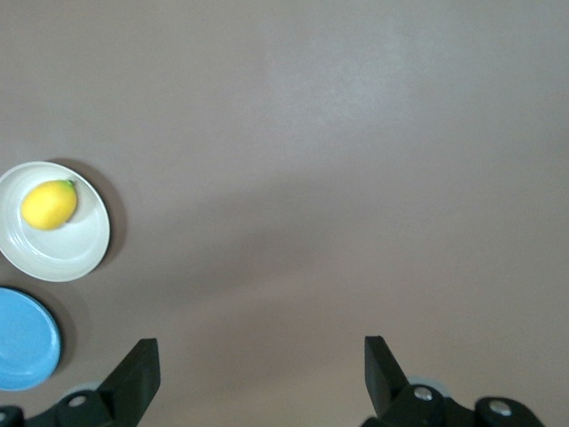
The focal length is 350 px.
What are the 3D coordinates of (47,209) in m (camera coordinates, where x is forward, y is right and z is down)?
(0.516, -0.351, -0.005)

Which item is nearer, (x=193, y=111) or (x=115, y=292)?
(x=193, y=111)

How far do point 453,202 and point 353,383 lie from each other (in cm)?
35.8

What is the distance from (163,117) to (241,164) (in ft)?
0.455

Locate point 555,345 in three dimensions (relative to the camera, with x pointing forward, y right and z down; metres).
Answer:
(0.589, 0.462, 0.225)

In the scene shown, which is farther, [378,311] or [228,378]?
[228,378]

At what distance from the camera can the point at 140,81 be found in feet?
1.731

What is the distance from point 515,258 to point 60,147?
0.751m

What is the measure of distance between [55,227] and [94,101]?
0.202 m

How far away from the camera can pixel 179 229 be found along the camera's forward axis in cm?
57.4

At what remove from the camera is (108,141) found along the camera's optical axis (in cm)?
54.9

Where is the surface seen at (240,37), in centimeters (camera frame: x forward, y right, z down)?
(50.9, -6.4, -25.6)

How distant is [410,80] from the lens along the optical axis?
20.11 inches

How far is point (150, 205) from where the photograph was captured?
1.862 ft

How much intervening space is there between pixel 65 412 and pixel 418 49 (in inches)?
22.03

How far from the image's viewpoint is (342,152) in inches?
21.14

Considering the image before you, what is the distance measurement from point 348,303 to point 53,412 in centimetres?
52.6

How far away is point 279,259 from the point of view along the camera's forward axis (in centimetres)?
57.7

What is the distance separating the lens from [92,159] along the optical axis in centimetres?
55.6

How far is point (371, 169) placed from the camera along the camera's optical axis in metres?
0.540

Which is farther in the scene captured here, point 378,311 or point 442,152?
point 378,311
